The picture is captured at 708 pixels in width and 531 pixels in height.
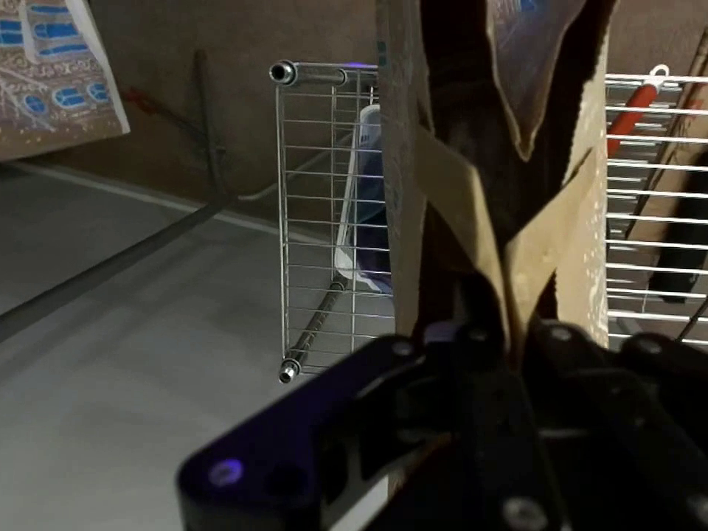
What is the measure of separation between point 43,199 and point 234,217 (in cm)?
49.8

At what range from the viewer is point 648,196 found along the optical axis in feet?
2.859

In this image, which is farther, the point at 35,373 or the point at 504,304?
the point at 35,373

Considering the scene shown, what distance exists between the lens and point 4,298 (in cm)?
101.5

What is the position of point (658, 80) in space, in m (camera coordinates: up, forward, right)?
(0.273, 0.767, 0.448)

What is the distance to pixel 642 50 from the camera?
1.422 metres

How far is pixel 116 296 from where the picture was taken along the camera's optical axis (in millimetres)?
1108

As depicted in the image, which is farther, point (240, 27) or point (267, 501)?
point (240, 27)

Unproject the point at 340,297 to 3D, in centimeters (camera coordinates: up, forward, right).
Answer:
(-6.1, 102.3, -2.4)

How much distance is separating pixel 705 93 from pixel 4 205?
5.103ft

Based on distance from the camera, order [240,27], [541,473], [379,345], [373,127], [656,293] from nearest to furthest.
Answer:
[541,473] < [379,345] < [373,127] < [656,293] < [240,27]

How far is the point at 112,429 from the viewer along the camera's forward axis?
29.96 inches

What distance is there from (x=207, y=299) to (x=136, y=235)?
376mm

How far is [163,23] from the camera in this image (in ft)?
5.368

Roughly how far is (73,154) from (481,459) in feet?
6.476

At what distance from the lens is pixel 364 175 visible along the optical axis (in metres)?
0.811

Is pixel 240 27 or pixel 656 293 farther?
pixel 240 27

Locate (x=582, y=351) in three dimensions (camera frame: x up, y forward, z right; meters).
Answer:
(-0.019, 0.119, 0.052)

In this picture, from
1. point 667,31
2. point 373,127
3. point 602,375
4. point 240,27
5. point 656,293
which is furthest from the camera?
point 240,27

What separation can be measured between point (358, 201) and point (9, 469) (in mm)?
561

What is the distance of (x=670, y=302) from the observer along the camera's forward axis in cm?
90.8

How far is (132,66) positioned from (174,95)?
148 millimetres

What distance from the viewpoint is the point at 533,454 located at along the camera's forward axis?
78 mm
